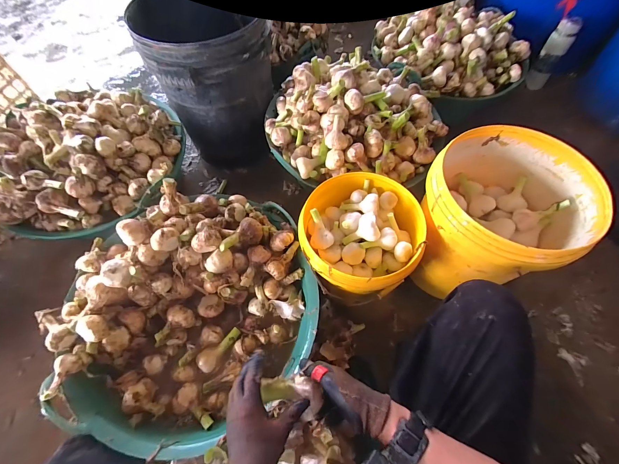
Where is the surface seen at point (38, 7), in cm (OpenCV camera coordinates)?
(-156.0, -129.0, 162.4)

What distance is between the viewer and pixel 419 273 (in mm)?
730

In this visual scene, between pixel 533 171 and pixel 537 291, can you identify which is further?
pixel 537 291

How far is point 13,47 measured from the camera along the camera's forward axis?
137.0 centimetres

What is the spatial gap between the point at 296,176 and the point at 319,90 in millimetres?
224

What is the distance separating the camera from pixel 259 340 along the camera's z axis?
0.61 metres

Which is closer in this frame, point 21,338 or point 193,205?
point 193,205

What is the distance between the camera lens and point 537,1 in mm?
1108

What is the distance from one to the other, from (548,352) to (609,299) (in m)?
0.21

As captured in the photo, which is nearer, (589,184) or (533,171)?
(589,184)

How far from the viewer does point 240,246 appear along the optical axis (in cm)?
64.3

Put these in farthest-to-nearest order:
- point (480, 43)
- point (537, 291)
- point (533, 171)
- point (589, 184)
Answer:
point (480, 43) > point (537, 291) > point (533, 171) > point (589, 184)

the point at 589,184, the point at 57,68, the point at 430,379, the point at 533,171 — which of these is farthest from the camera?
the point at 57,68

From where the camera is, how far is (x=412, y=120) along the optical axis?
812 mm

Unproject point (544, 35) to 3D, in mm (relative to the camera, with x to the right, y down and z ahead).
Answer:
(953, -798, 1129)

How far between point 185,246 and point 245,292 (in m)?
0.17

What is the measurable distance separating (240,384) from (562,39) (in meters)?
1.61

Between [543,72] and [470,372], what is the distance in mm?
1352

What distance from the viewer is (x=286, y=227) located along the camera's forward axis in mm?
662

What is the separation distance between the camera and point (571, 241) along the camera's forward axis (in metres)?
0.55

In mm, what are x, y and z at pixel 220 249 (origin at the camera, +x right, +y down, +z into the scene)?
(-184, 36, 581)

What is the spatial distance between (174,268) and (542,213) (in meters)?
0.80

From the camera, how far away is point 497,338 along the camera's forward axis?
0.39m
